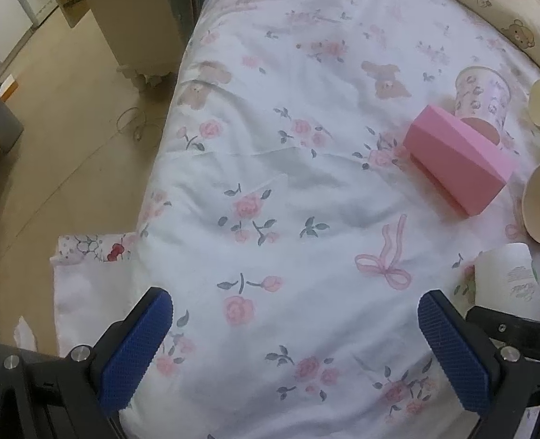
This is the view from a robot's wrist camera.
the point at column 101, row 67 distance to camera = 100.9 centimetres
the point at column 492, row 400 distance to camera = 4.7 centimetres
the point at column 343, row 96 distance to camera = 26.9 centimetres
the point at column 166, row 41 distance to camera = 66.1 centimetres
the point at column 444, row 51 distance to camera = 30.5 centimetres
the point at column 109, row 97 distance to camera = 93.4 centimetres
